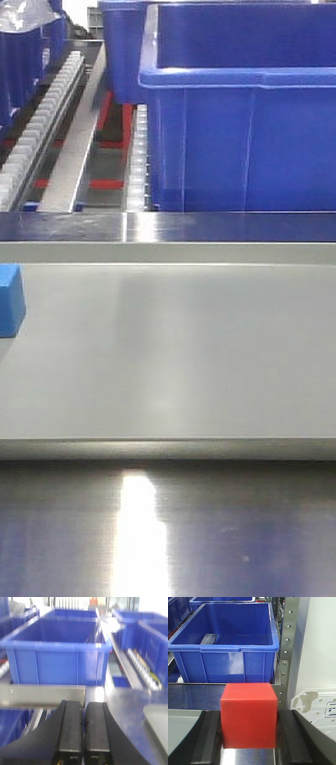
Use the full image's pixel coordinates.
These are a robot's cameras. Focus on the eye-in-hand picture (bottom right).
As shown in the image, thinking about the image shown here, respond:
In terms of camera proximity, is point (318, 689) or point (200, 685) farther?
point (318, 689)

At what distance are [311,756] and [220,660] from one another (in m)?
0.505

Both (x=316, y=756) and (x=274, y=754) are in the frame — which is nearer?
(x=316, y=756)

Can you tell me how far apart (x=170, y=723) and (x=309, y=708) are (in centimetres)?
66.8

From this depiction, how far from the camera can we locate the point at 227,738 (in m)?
0.108

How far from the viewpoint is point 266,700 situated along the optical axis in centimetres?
10.3

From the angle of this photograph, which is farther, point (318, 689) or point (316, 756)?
point (318, 689)

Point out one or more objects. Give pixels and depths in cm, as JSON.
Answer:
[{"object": "shelf", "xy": [181, 694], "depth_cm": 53.8}, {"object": "grey upright post", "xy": [287, 638], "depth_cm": 65.6}, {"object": "red block", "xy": [249, 712], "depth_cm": 10.5}]

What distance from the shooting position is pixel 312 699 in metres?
0.860

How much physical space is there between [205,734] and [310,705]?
85.1 cm

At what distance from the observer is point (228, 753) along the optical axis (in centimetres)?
37.0

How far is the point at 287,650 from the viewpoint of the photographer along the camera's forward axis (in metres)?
0.674

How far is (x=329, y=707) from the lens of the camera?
888 mm

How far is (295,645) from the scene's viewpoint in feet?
2.788

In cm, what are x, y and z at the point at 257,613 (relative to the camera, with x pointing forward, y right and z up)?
(88.1, 3.0, 34.9)

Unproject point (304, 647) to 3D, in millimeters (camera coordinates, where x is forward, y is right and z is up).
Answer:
(767, 230, 148)

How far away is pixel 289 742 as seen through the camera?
0.083 meters

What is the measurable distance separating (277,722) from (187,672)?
1.744ft
